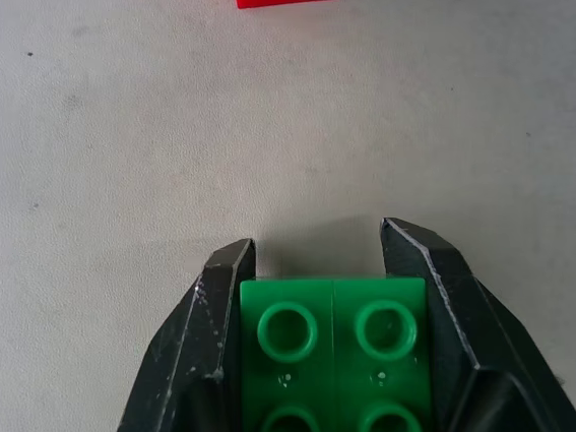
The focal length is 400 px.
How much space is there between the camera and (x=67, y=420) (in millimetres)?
93

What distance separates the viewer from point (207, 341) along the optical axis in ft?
0.203

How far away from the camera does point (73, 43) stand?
4.44 inches

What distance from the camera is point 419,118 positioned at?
4.30 inches

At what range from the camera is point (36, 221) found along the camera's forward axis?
0.103 metres

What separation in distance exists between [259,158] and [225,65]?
0.093 feet

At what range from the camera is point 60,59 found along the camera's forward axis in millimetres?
112

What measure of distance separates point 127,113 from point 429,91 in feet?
0.271

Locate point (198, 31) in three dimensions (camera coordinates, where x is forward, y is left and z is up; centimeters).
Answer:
(11.3, 2.5, 5.2)

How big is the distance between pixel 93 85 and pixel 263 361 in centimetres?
8.9

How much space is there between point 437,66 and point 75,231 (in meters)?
0.107

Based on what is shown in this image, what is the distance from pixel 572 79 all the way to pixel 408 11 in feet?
0.161

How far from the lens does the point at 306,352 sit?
2.63 inches

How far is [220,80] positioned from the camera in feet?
0.363

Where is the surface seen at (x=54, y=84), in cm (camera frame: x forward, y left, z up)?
(11.1, 6.5, 3.7)

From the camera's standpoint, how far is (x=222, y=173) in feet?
0.348

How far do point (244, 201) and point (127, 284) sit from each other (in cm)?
3.6

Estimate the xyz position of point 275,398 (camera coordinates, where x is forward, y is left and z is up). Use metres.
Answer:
(0.068, 0.002, -0.031)
